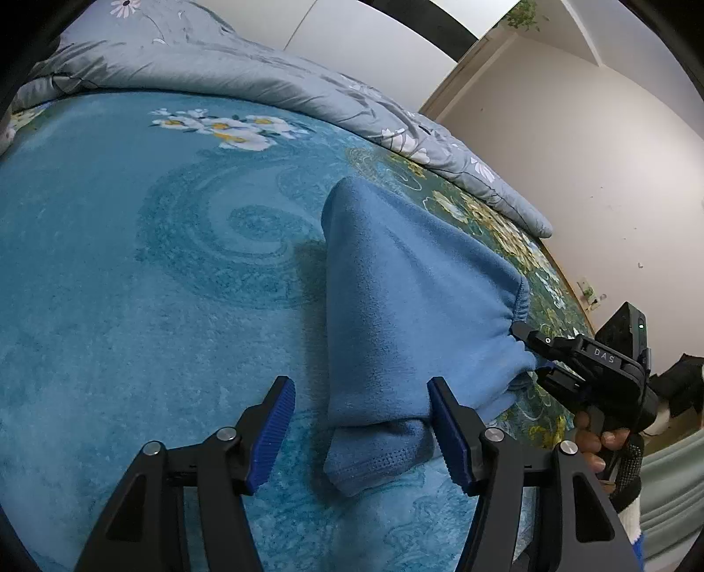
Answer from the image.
Of pixel (x=267, y=517) and the teal floral blanket near (x=131, y=263), which has the smaller depth? Answer in a sentence.
Answer: Depth-wise, of pixel (x=267, y=517) and the teal floral blanket near (x=131, y=263), the nearer is pixel (x=267, y=517).
How much more distant from the viewpoint is pixel (x=224, y=155) than pixel (x=319, y=470) (inches)? A rough figure will do. Answer in a sentence.
Answer: Relative to the camera, pixel (x=224, y=155) is deeper than pixel (x=319, y=470) by 4 inches.
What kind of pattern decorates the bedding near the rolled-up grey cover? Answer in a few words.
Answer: White and yellow flowers
how far is it the teal floral blanket near (x=131, y=263) to the blue fleece garment near (x=396, y=299)
Answer in inches. A rough figure will do. Answer in a sentence.
Answer: A straight line from the teal floral blanket near (x=131, y=263) to the blue fleece garment near (x=396, y=299) would be 6 inches long.
What depth would a depth sensor at the camera report for the blue fleece garment near (x=396, y=299) (inches)? A rough figure will do. Answer in a sentence.
Answer: Measured from the camera, the blue fleece garment near (x=396, y=299) is 5 inches away.
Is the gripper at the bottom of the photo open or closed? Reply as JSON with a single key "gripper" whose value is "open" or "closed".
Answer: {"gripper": "open"}
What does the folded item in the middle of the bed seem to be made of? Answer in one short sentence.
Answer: It seems to be made of a soft, thick fabric like fleece.
